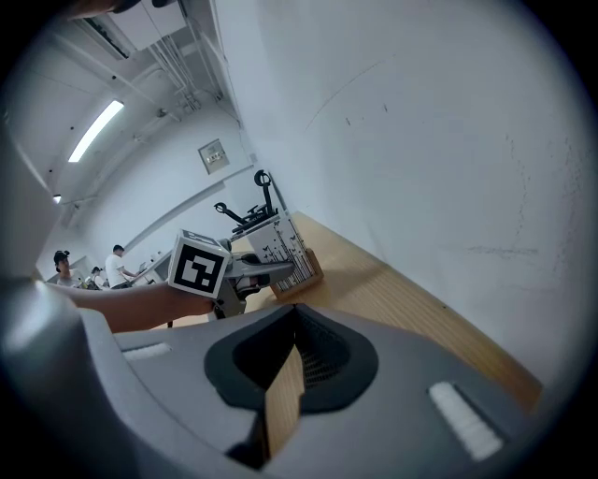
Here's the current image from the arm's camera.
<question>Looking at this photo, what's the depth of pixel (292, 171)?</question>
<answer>61.9 centimeters.</answer>
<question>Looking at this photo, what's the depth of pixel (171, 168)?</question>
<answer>205.7 centimeters.</answer>
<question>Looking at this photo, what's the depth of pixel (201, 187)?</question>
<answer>236.8 centimeters.</answer>
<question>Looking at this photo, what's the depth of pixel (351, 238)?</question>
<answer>36.5 centimeters.</answer>
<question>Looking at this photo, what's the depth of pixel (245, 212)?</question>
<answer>275.0 centimeters.</answer>
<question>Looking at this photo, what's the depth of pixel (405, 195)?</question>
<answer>15.6 centimeters.</answer>
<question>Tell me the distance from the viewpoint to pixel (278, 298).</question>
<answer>26.8 centimeters.</answer>
